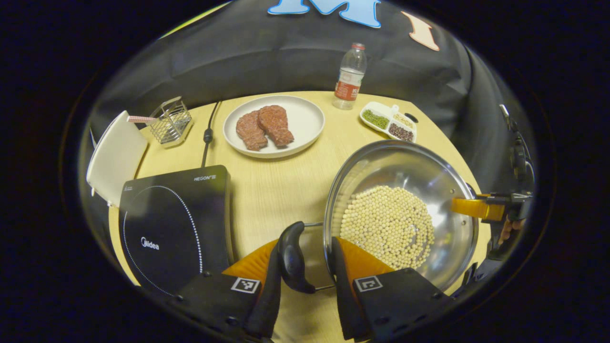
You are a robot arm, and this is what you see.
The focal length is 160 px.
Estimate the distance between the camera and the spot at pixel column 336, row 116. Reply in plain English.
I'd estimate 350 millimeters.
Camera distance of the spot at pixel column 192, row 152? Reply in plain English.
Approximately 267 millimeters.
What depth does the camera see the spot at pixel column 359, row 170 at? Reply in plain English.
Its depth is about 187 millimeters.
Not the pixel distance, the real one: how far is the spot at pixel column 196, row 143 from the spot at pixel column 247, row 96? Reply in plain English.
It comes to 227 millimeters.
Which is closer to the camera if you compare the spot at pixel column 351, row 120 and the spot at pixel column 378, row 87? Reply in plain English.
The spot at pixel column 351, row 120 is the nearer one.
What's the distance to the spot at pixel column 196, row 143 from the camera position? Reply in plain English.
The depth is 283 millimeters.
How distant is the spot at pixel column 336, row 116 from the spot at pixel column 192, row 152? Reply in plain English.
I'd say 344 millimeters.
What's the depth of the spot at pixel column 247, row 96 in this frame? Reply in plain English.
Roughly 395 millimeters.
